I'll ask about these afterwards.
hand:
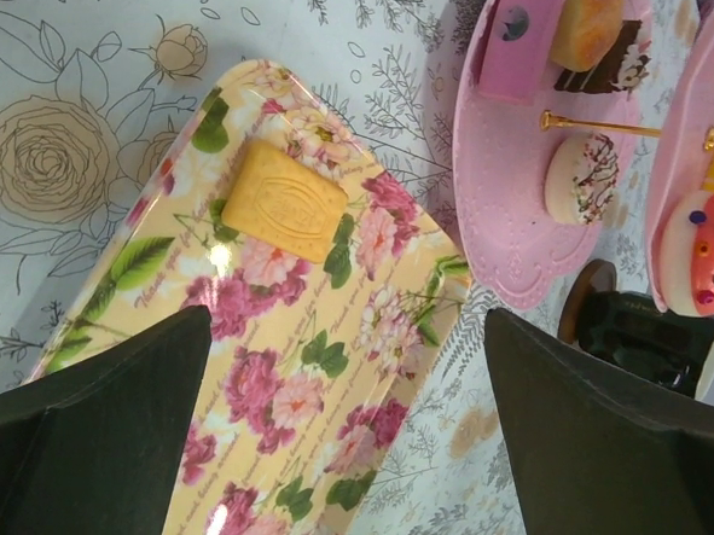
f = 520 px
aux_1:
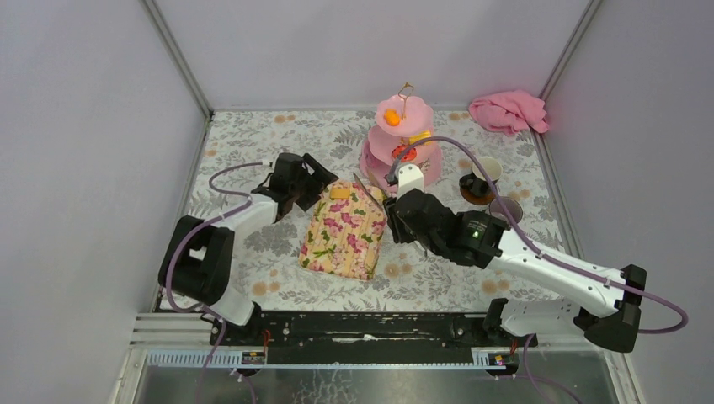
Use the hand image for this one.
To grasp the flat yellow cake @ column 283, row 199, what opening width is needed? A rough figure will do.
34 millimetres.
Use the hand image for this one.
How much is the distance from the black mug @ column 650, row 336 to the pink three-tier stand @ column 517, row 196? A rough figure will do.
205 millimetres.
